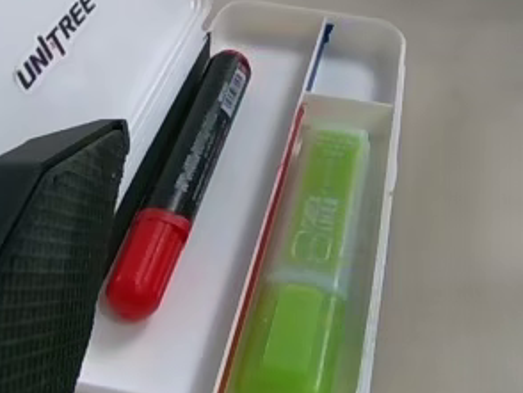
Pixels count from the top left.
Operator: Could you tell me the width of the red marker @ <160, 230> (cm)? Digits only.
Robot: 1.6
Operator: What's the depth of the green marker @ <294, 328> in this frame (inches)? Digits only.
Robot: 7.3
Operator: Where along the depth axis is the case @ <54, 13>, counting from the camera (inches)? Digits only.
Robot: 9.0
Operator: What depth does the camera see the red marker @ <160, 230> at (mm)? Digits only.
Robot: 213
